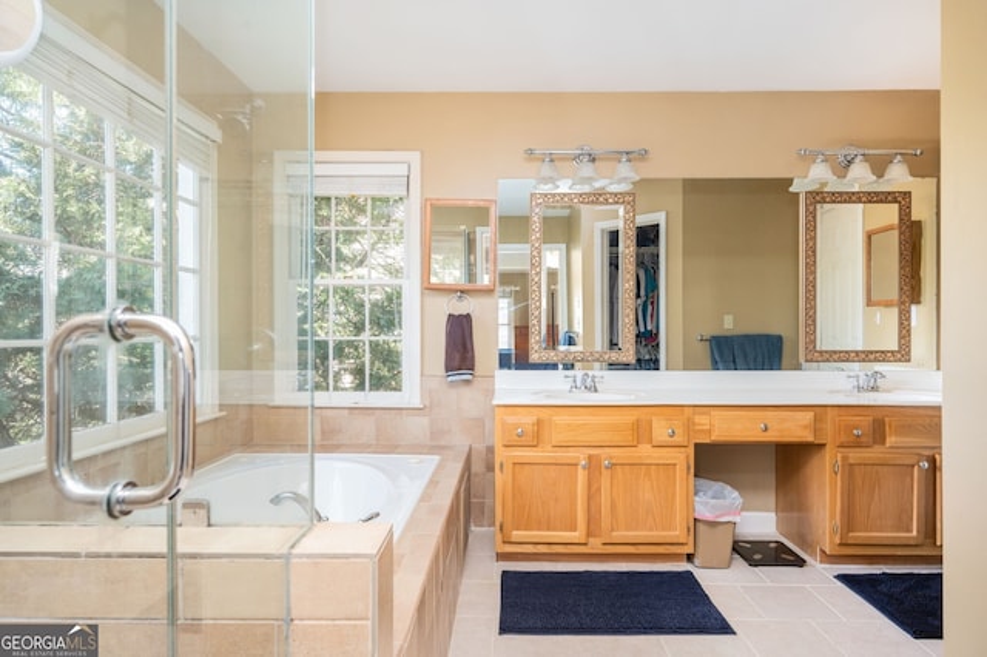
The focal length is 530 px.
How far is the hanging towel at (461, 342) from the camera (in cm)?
304.9
